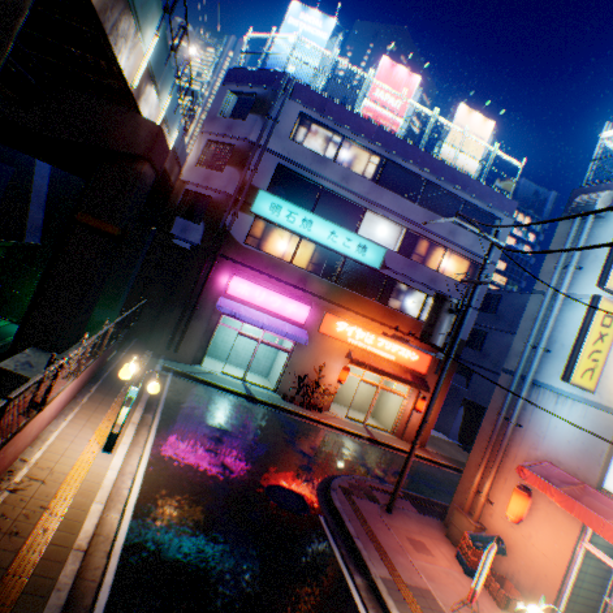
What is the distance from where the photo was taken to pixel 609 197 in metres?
13.2

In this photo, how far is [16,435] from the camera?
300 inches

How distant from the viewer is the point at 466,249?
24.5m

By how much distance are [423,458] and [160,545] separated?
58.3 ft

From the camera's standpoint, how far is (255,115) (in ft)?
68.7

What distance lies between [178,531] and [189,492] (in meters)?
1.59

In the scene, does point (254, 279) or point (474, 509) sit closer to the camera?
point (474, 509)

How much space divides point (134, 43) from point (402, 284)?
17.9 meters

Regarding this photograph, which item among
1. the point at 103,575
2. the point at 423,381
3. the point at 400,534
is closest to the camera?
the point at 103,575

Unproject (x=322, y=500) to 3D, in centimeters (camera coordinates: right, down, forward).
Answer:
(48, 591, 1340)

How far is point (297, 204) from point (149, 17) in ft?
38.2

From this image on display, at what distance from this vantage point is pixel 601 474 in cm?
1087

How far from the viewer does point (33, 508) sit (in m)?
7.77

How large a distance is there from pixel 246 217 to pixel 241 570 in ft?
52.5

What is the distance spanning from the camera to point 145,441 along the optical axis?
1227cm

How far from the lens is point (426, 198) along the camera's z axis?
2418cm

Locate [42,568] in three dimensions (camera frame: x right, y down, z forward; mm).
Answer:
(-4031, 3943, 6700)

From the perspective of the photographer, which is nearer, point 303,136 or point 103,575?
point 103,575

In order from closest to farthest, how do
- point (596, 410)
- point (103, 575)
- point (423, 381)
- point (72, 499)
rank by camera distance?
point (103, 575)
point (72, 499)
point (596, 410)
point (423, 381)

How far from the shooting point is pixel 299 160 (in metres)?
21.5

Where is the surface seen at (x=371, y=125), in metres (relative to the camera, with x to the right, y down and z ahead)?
(3.59, -10.08, 22.25)

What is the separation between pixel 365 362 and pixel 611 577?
13.4 meters
